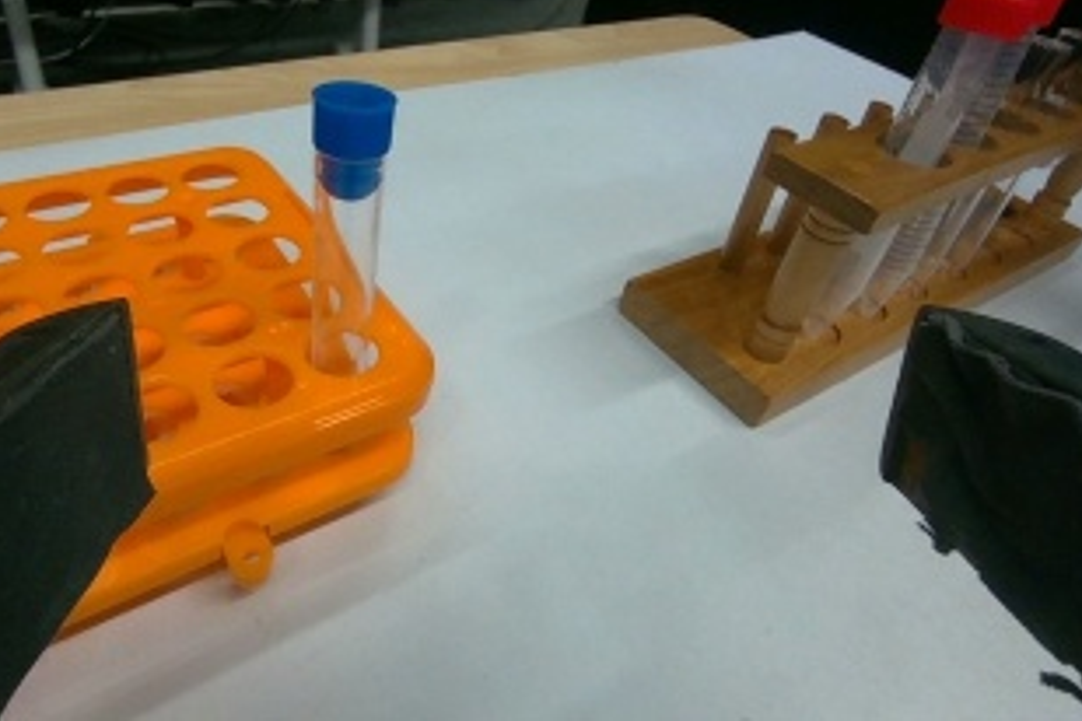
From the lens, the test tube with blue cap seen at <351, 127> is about 6 inches away.
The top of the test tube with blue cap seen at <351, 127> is 4 inches above the table.
